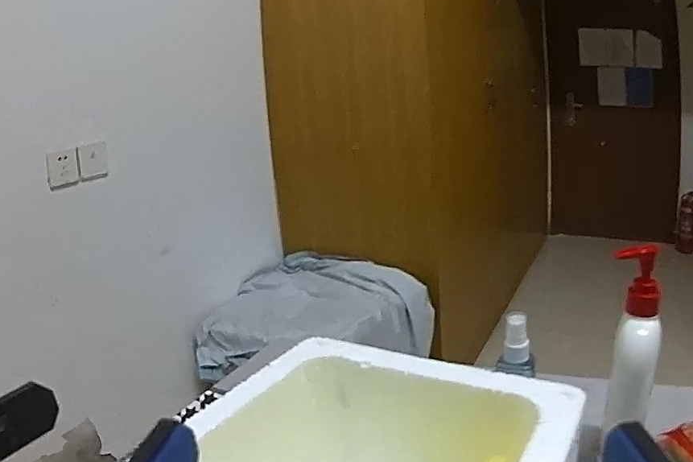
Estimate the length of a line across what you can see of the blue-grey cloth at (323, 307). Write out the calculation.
Physical size: about 68.5 cm
Edge pixels: (202, 323), (428, 295)
Apparent size = sqrt((428 - 202)^2 + (323 - 295)^2) = 228 px
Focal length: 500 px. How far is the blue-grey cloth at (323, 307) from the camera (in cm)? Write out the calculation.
Depth = focal length * physical size / apparent size = 500 * 68.5 / 228 = 150.2 cm
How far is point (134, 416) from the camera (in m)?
1.188
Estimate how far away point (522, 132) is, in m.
2.695
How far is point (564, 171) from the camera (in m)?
3.628
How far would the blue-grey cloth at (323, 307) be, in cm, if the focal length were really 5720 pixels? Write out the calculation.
Depth = focal length * physical size / apparent size = 5720 * 68.5 / 228 = 1718.5 cm
